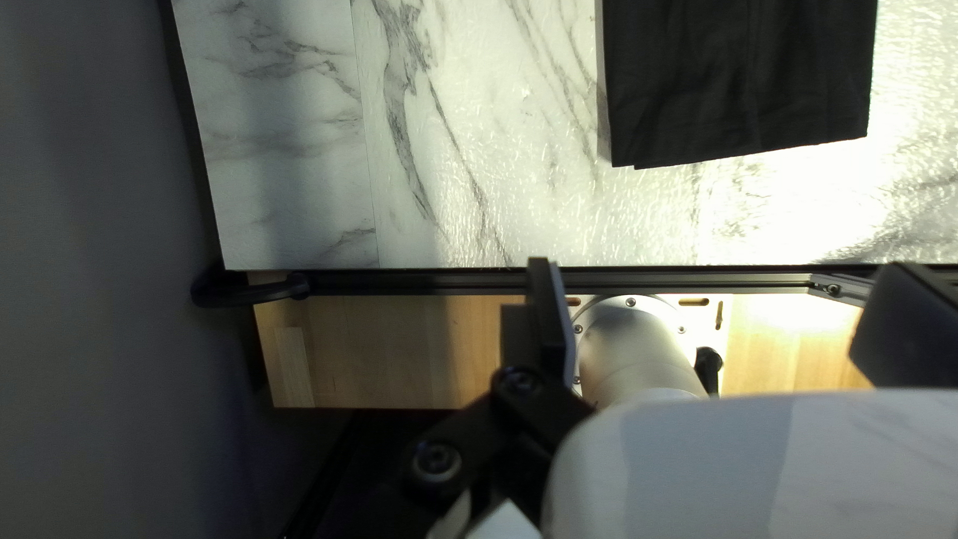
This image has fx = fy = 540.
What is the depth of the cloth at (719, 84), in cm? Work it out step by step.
True size ≈ 20.2 cm
Endpoints: (606, 84), (870, 84)
Apparent size = 870 - 606 = 264 px
Distance = focal length × true size / apparent size = 540 × 20.2 / 264 = 41.3 cm
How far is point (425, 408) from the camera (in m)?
0.583
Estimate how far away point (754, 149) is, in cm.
43.9
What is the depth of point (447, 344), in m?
0.555
